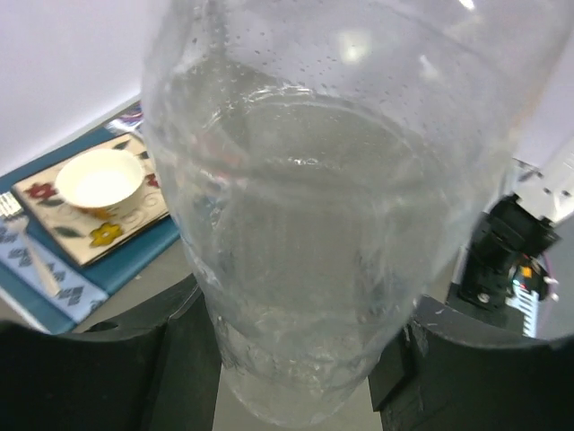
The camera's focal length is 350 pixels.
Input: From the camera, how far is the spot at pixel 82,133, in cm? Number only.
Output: 66.8
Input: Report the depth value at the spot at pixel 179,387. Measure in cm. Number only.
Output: 8.1
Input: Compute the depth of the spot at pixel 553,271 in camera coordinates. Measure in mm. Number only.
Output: 586
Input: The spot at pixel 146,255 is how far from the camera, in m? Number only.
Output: 0.507
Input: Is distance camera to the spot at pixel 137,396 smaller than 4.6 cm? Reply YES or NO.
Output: NO
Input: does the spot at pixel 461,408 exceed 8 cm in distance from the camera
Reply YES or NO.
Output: NO
